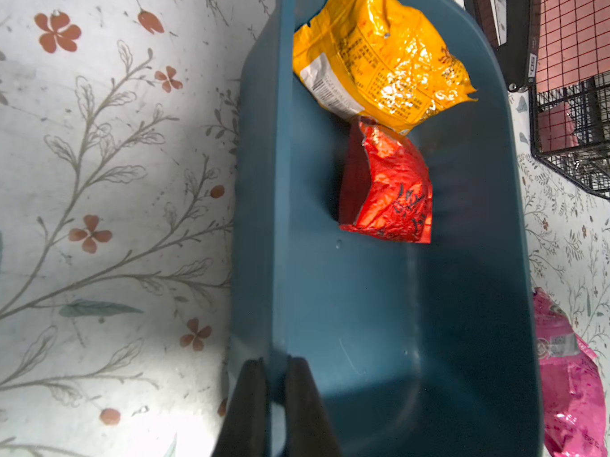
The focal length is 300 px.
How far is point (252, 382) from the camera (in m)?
0.080
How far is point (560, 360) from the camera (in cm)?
21.8
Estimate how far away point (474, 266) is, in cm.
17.8
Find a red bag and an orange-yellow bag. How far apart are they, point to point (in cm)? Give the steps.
Red bag: pixel (390, 195), depth ≈ 16.1 cm
Orange-yellow bag: pixel (381, 56), depth ≈ 15.4 cm
Offset across the image ≈ 6.6 cm
Depth offset = 16.1 − 15.4 = 0.7 cm
Total distance = √(offset across the image² + depth offset²) = √(6.6² + 0.7²) = 6.6 cm
